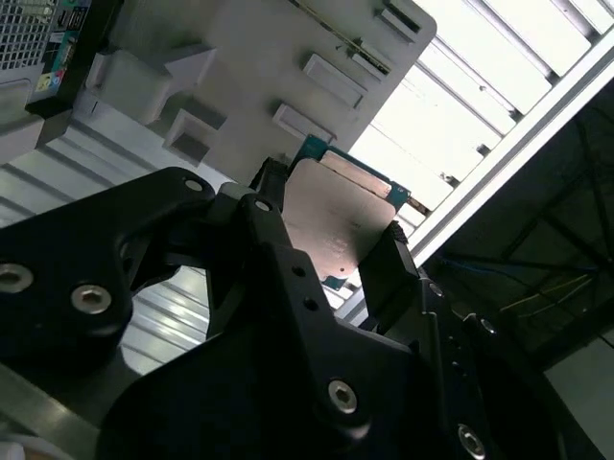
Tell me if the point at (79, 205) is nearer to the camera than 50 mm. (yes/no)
no
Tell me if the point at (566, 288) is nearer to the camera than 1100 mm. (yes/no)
no
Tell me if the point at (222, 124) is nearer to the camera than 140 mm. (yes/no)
no
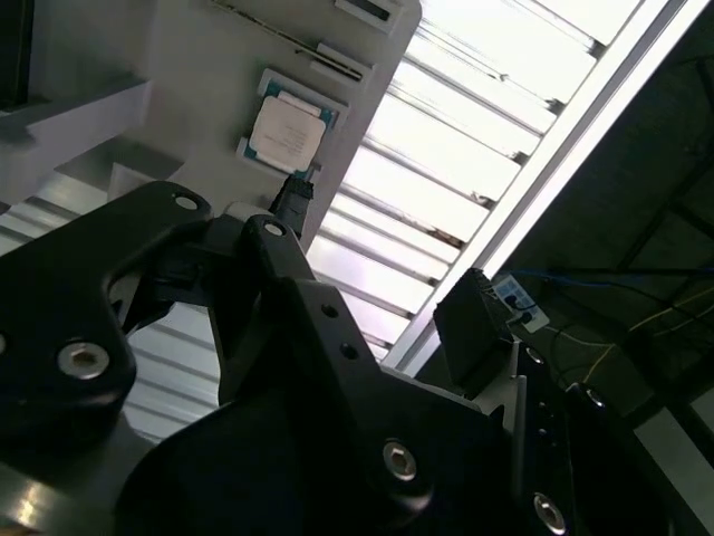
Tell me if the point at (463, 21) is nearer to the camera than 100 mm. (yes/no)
no
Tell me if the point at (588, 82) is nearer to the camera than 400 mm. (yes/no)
yes
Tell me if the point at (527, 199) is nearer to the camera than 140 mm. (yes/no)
no
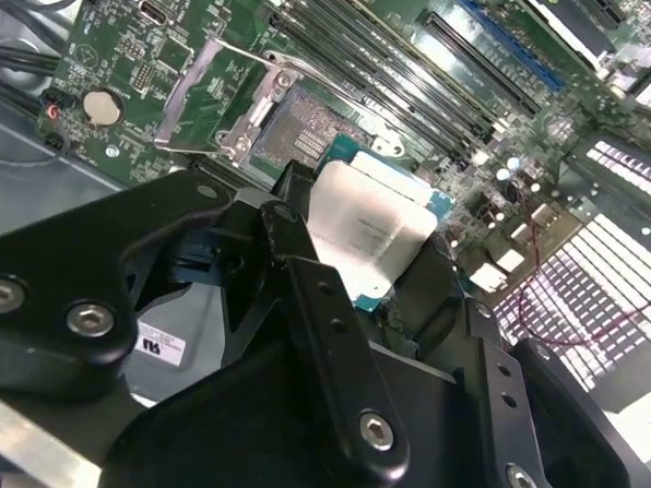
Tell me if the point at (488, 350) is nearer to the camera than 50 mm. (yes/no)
no
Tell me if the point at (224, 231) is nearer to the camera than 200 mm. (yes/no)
yes
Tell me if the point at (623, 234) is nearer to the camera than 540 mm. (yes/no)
yes
